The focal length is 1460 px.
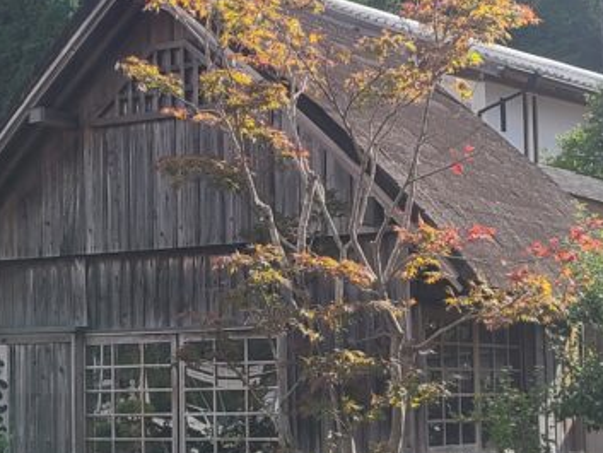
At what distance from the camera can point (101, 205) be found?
43.3 feet

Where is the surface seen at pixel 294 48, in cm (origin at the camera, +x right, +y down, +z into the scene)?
(-5, -133, 1105)

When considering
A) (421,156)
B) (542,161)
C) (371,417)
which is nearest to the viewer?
(371,417)

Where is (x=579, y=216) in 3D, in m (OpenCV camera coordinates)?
(2.64, -0.10, 13.89)

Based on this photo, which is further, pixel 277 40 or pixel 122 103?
pixel 122 103

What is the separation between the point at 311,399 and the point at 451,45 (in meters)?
2.90

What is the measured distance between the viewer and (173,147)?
1288 centimetres

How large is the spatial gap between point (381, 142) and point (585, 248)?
1824 mm

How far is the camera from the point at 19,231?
13.7m

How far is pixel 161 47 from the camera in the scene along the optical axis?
12898 millimetres

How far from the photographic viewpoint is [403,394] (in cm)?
1051

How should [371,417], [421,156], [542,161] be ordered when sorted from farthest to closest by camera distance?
[542,161]
[421,156]
[371,417]

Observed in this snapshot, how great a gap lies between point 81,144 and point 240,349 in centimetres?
264

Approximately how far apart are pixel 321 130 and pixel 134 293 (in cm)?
243

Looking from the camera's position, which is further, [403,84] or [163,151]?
[163,151]

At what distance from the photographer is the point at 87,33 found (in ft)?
41.9

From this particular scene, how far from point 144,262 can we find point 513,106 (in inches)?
824

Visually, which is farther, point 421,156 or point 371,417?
point 421,156

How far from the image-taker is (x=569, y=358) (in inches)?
484

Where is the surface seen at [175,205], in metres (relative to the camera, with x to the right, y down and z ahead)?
(-1.11, -0.18, 12.82)

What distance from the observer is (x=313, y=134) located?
39.1ft

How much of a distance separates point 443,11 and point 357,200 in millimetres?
1561

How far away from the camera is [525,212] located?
14.4 metres
